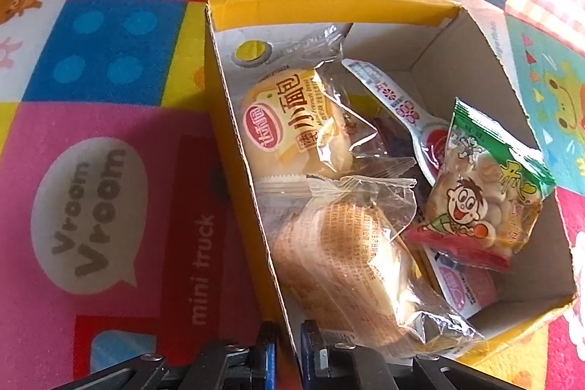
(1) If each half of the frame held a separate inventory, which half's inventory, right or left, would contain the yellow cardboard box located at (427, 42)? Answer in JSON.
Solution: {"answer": "right"}
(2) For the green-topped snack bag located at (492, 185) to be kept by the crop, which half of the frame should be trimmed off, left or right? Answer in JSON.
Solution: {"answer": "left"}
